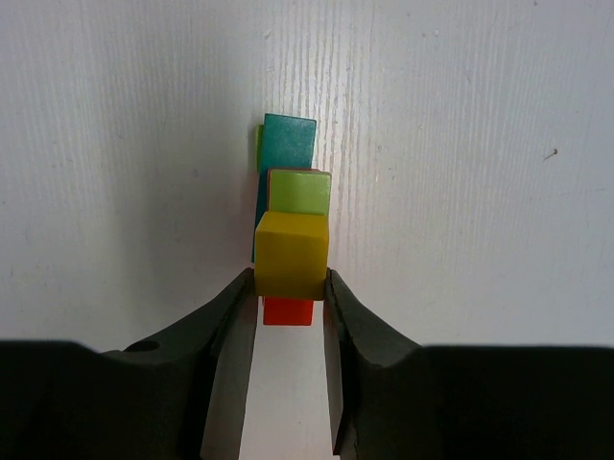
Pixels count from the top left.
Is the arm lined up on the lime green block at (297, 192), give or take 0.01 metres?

No

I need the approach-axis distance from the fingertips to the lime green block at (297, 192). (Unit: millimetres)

26

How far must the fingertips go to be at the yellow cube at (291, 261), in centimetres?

2

